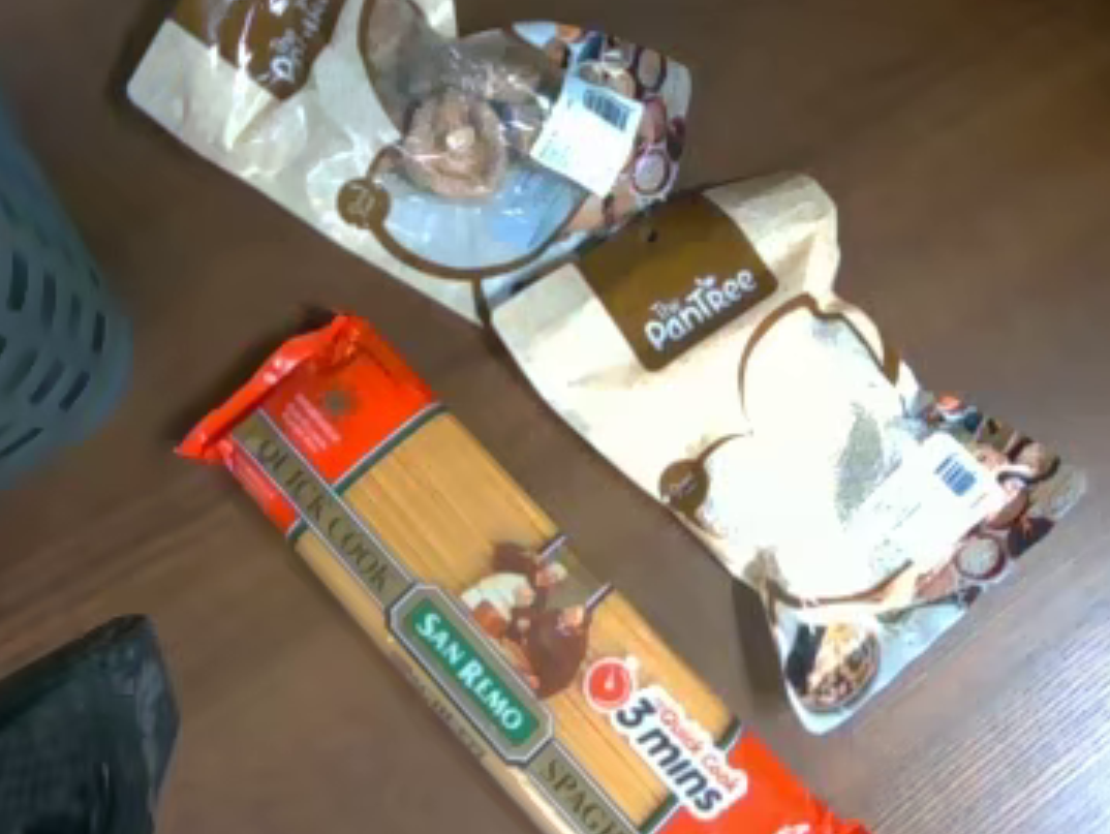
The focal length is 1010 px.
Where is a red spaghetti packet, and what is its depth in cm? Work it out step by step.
Location: (593, 723)
Edge pixels: (447, 720), (593, 577)
Apparent size = √((593 - 447)² + (720 - 577)²) = 204 px
Physical size ≈ 7.9 cm
Depth = focal length × physical size / apparent size = 1010 × 7.9 / 204 = 39.1 cm
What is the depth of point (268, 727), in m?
0.416
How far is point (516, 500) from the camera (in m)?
0.422
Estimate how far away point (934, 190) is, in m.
0.491
